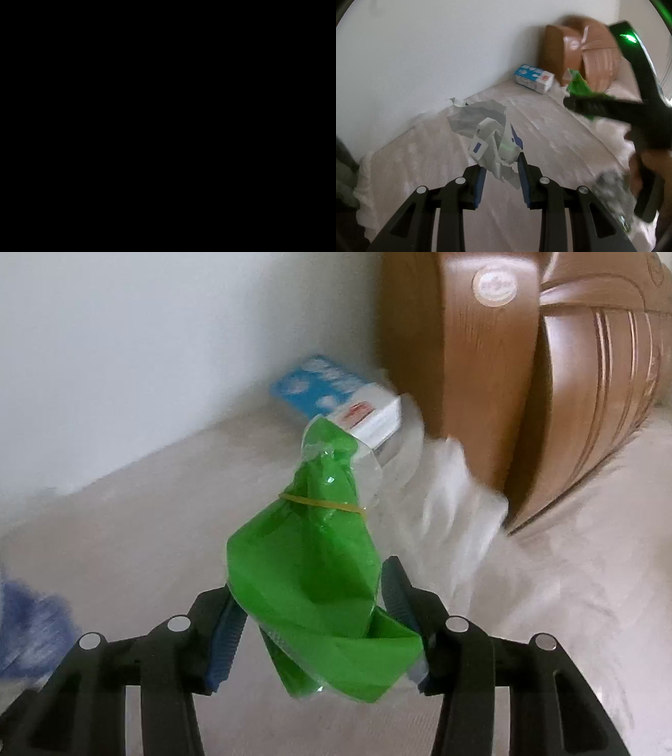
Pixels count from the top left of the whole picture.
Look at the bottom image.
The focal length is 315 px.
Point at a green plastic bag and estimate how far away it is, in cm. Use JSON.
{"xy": [317, 570], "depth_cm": 8.8}
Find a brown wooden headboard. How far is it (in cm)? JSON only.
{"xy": [521, 345], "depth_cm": 21.9}
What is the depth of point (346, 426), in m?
0.234
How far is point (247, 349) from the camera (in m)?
0.258
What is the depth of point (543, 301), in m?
0.196
